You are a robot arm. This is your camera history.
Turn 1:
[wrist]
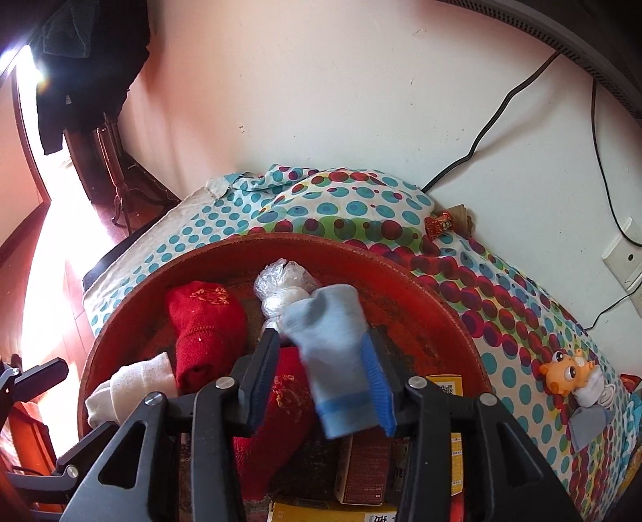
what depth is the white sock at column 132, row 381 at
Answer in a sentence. Looking through the camera, the white sock at column 132, row 381 is about 11.5 centimetres away.
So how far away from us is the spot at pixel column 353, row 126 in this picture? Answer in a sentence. The camera is separated from the spot at pixel column 353, row 126 by 33.8 centimetres.
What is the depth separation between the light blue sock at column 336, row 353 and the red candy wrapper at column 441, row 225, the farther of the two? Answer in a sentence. Relative to the camera, the red candy wrapper at column 441, row 225 is deeper than the light blue sock at column 336, row 353 by 16.5 centimetres.
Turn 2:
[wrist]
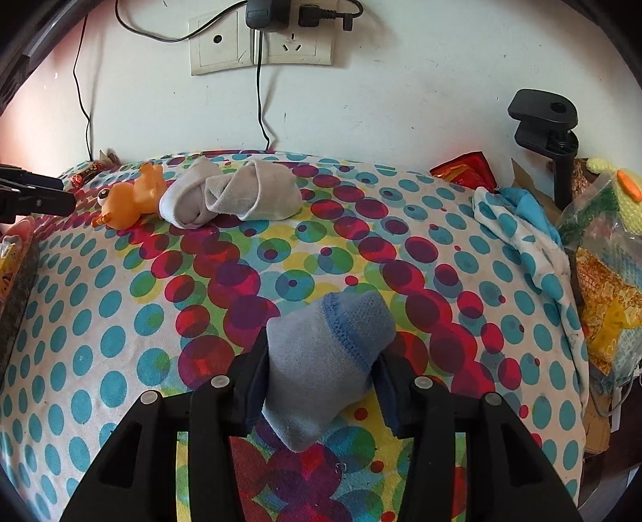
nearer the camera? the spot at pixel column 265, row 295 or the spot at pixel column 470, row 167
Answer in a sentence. Between the spot at pixel column 265, row 295 and the spot at pixel column 470, row 167, the one closer to the camera is the spot at pixel column 265, row 295.
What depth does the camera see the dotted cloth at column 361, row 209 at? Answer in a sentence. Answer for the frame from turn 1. The depth of the dotted cloth at column 361, row 209 is 27.6 centimetres.
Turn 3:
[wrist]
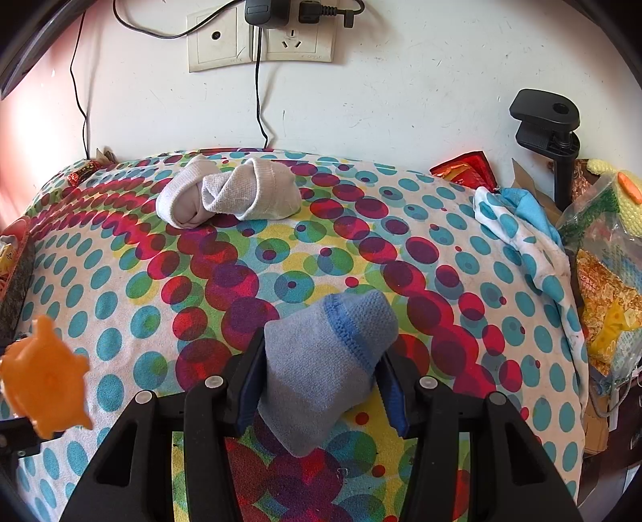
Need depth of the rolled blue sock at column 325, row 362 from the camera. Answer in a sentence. In this image, the depth of the rolled blue sock at column 325, row 362 is roughly 7.8 centimetres.
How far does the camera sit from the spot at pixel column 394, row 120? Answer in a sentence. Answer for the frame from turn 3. The image puts the spot at pixel column 394, row 120 at a depth of 22.4 centimetres.
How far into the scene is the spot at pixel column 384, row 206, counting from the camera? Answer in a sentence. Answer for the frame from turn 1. The z-distance from the camera to the spot at pixel column 384, row 206 is 28.5 centimetres.
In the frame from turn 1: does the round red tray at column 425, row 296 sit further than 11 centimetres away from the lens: yes
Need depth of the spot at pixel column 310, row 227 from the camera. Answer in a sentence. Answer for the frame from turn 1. Looking through the camera, the spot at pixel column 310, row 227 is about 26.0 centimetres away.
